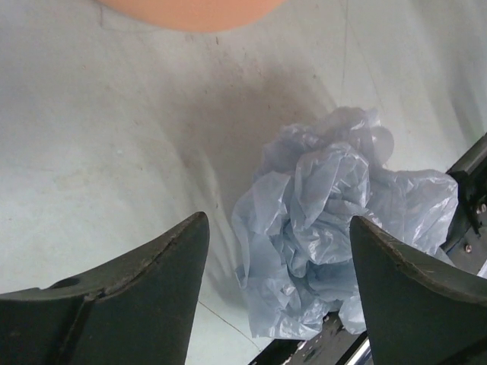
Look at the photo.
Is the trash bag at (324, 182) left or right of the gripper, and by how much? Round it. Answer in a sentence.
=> In the left-right direction, the trash bag at (324, 182) is displaced from the claw by 1 inch to the right.
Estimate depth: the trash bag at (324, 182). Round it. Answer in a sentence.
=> Relative to the camera, the trash bag at (324, 182) sits at a depth of 7 inches.
